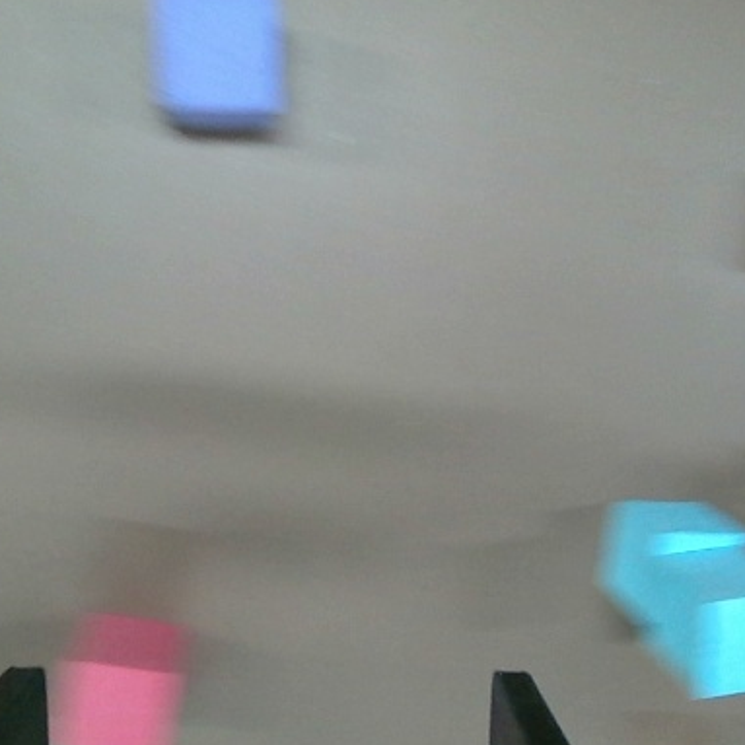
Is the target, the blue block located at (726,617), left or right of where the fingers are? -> right
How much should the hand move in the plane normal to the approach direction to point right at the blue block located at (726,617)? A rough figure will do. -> right by 0.23 metres, down by 0.08 metres
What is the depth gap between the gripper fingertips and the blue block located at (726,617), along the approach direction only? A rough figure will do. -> about 0.24 metres
